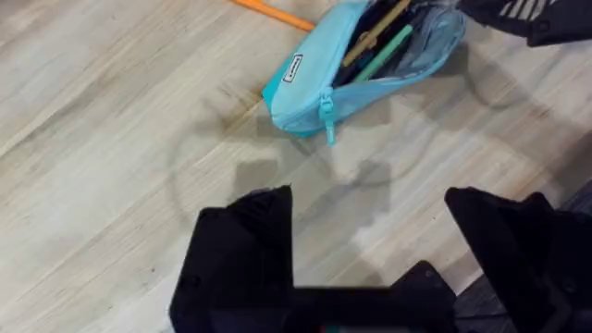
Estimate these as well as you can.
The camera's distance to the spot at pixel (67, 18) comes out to 384 mm.
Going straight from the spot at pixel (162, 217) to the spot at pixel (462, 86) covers 409 mm.
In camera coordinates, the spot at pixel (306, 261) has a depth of 424 mm.
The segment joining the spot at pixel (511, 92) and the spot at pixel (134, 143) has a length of 477 mm.
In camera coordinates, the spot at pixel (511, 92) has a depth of 436 mm.
